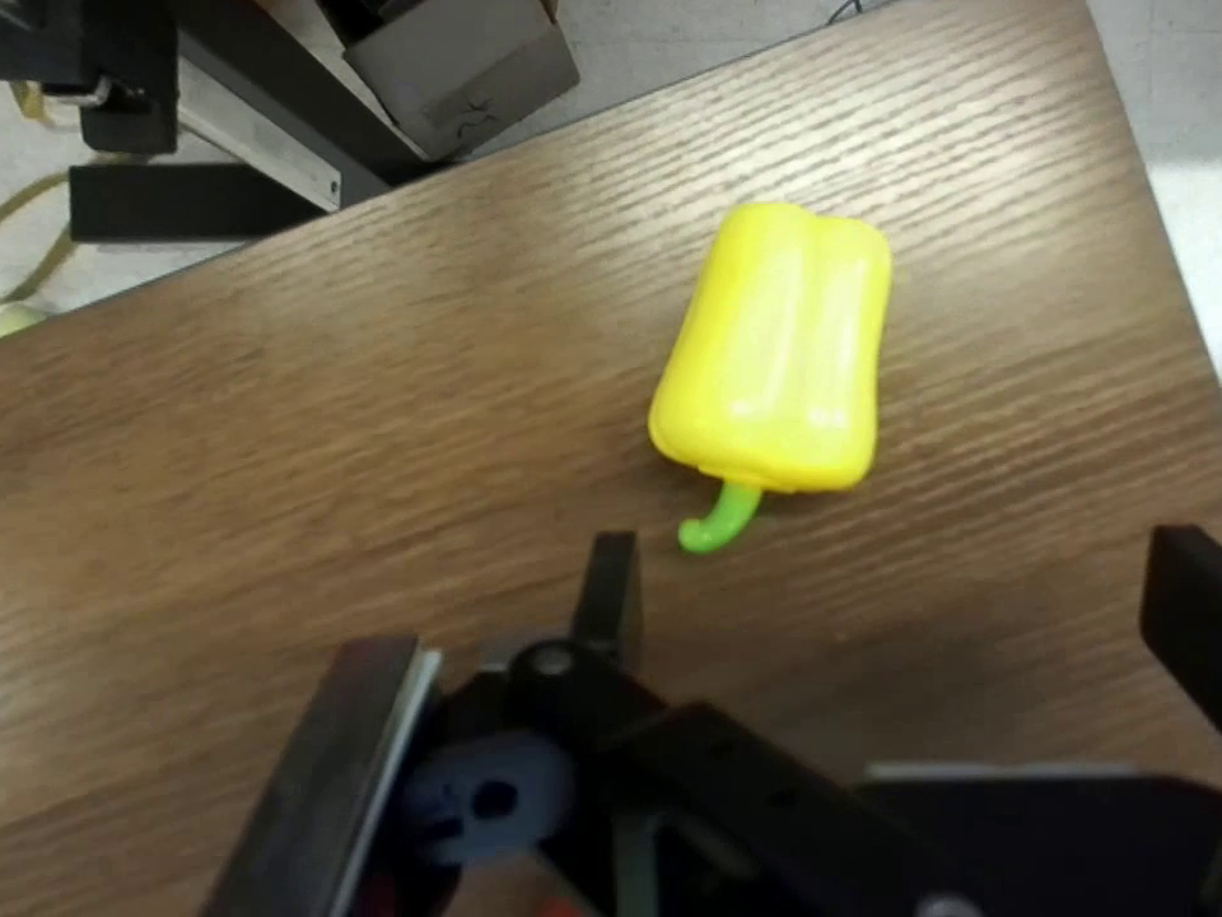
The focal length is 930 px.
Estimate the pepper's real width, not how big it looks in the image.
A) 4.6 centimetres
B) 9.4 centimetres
A
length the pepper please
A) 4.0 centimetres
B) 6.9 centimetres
B
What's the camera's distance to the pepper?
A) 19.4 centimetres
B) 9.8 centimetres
A
